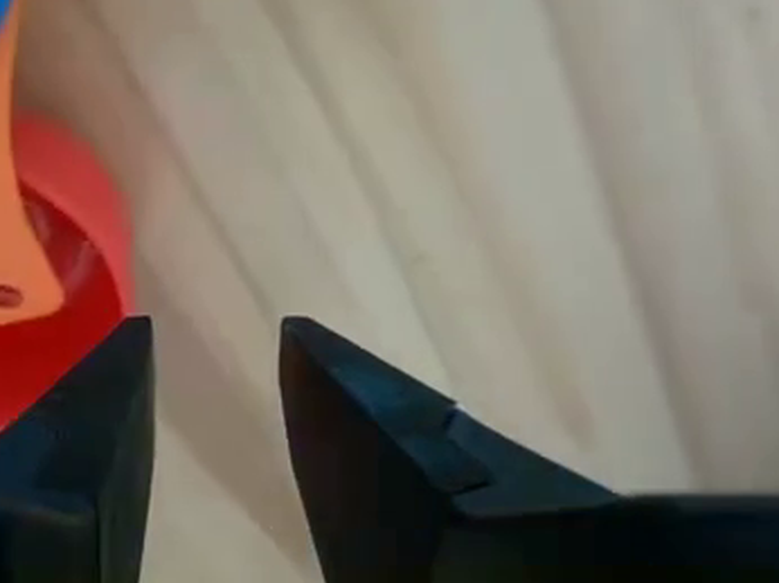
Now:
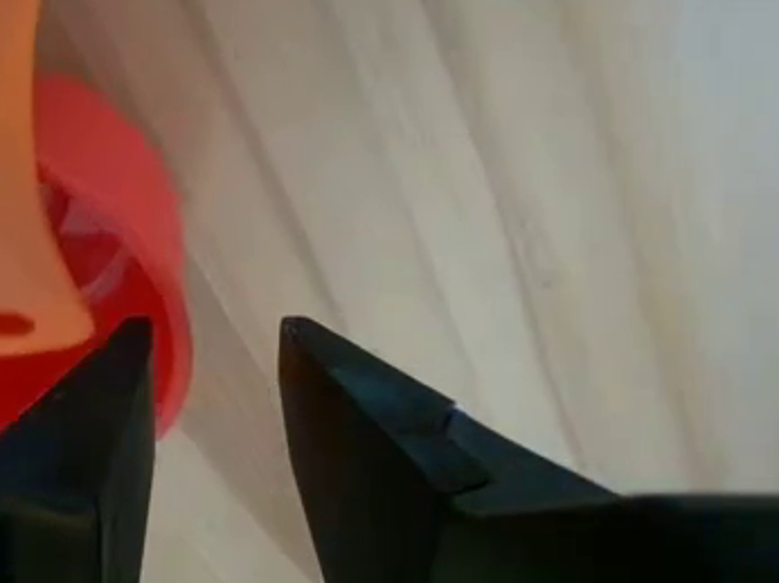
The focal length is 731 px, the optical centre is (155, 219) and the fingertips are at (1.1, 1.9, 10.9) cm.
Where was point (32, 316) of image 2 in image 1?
[21, 291]
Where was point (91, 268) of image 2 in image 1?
[64, 259]
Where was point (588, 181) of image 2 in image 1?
[435, 182]
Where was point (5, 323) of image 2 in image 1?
[1, 297]
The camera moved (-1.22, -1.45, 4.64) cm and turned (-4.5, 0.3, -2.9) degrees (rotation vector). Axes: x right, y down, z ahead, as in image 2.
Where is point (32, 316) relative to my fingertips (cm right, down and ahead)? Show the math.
Same point in image 1: (21, 291)
Lens distortion: small
Without the rotation = (21, 291) rotated by (4.5, -0.3, 2.9) degrees = (16, 226)
Disparity in y = 226 - 316 = -90 px
Pixels from centre = 226 - 219 = 7 px
Depth = (focal length × move down - pixels from centre × move ahead) / disparity = (731 × (-1.45) - 7 × 4.64) / (-90) = (-1059.95 - 32.48) / (-90) = -1092.43 / (-90) = 12.1 cm
Right of the camera = (x - centre x) × depth / focal length = (32 - 155) × 12.1 / 731 = -2.0 cm
Down from the camera = (y - centre y) × depth / focal length = (316 - 219) × 12.1 / 731 = 1.6 cm
From the fingertips = (right, down, depth) - fingertips = (-2.0, 1.6, 12.1) - (1.1, 1.9, 10.9) = (-3.1, -0.3, 1.2) cm
Would closing now pinch that exact spot? maybe
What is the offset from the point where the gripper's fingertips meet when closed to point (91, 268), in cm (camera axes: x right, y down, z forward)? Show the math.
Same point in image 1: (64, 259)
Lens distortion: small
Without the rotation = (64, 259) rotated by (4.5, -0.3, 2.9) degrees = (60, 197)
Disparity in y = 197 - 268 = -71 px
Pixels from centre = 197 - 219 = -22 px
Depth = (focal length × move down - pixels from centre × move ahead) / disparity = (731 × (-1.45) - (-22) × 4.64) / (-71) = (-1059.95 - (-102.08)) / (-71) = -957.87 / (-71) = 13.5 cm
Right of the camera = (x - centre x) × depth / focal length = (91 - 155) × 13.5 / 731 = -1.2 cm
Down from the camera = (y - centre y) × depth / focal length = (268 - 219) × 13.5 / 731 = 0.9 cm
From the fingertips = (right, down, depth) - fingertips = (-1.2, 0.9, 13.5) - (1.1, 1.9, 10.9) = (-2.3, -1.0, 2.6) cm
Would closing now pinch that exact spot? no
